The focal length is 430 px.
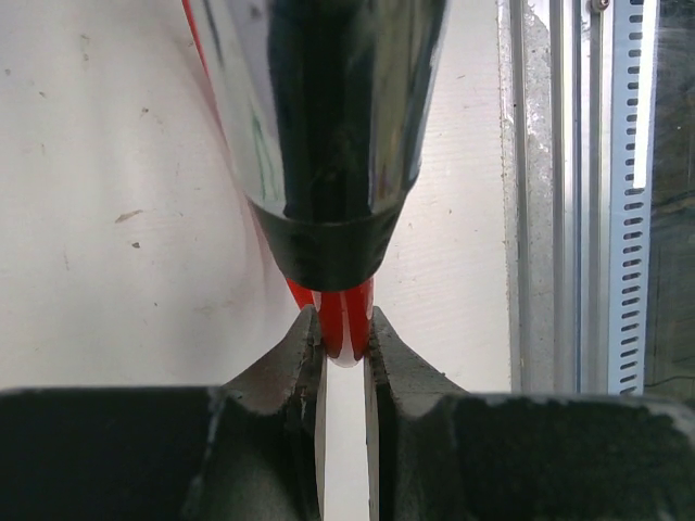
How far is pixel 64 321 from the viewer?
233 mm

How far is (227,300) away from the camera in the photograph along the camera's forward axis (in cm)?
25.4

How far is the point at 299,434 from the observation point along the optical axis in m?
0.080

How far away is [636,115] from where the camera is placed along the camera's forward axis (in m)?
0.304

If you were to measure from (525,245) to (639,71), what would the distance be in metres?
0.147

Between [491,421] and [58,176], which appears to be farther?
[58,176]

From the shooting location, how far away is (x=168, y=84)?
225 mm

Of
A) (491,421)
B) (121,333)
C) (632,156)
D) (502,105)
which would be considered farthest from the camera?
(632,156)

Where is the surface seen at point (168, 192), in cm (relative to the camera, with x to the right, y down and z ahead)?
(-9.9, -4.0, 23.5)

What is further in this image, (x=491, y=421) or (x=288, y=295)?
(x=288, y=295)

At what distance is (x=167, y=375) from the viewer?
0.253 m

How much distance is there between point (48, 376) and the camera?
0.236 m

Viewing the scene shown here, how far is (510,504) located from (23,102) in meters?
0.269

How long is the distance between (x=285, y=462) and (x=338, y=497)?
0.882 ft

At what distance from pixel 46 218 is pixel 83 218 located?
0.017 m

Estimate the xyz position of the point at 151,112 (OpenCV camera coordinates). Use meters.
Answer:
(-0.105, -0.081, 0.225)

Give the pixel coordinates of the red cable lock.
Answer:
[344,315]

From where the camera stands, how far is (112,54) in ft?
0.709
